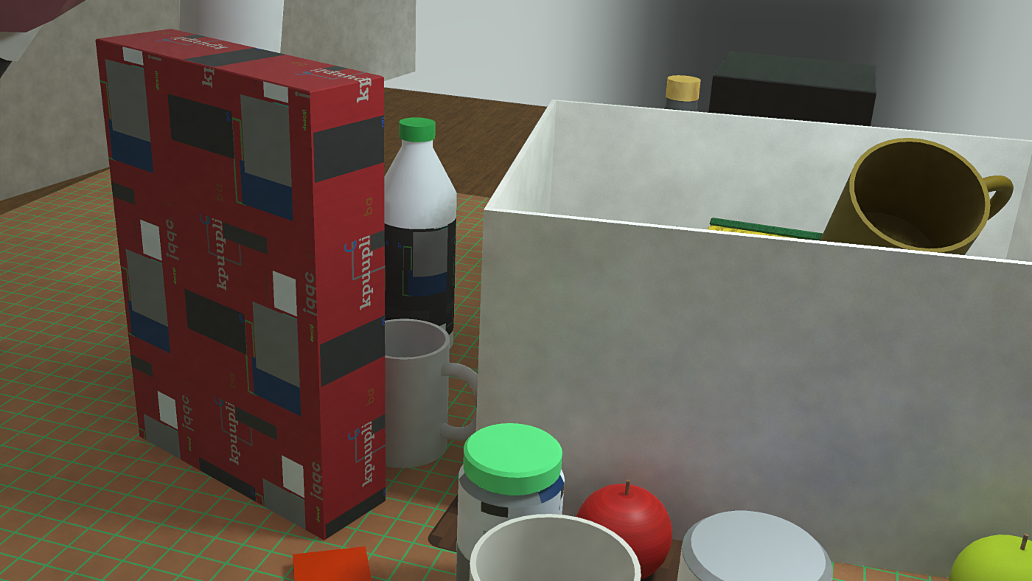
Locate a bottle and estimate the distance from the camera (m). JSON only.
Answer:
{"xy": [419, 231], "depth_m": 0.891}

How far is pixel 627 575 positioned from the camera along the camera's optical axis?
56.0 centimetres

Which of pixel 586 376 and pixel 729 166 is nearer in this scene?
pixel 586 376

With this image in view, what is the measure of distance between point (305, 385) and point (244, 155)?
146 millimetres

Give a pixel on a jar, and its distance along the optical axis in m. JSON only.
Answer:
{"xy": [505, 482], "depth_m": 0.583}

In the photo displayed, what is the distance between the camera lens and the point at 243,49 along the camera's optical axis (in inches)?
26.44

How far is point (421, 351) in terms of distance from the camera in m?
0.810

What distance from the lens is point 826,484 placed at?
679 mm

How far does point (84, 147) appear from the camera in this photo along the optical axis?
407.8 centimetres

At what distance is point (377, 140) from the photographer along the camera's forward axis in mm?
631

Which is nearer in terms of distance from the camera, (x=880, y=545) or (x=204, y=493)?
(x=880, y=545)

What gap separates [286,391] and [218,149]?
15.6 cm

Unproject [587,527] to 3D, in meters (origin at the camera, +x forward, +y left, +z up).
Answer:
(0.579, -0.039, -0.129)

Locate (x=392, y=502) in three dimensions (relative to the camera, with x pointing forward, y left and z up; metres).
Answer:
(0.739, 0.086, -0.148)

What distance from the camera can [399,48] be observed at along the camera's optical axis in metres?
5.886

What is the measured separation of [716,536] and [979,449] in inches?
8.54

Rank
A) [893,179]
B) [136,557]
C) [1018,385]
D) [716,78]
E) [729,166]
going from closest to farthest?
1. [1018,385]
2. [136,557]
3. [893,179]
4. [729,166]
5. [716,78]

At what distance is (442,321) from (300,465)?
275mm

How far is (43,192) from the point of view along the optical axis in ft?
12.775
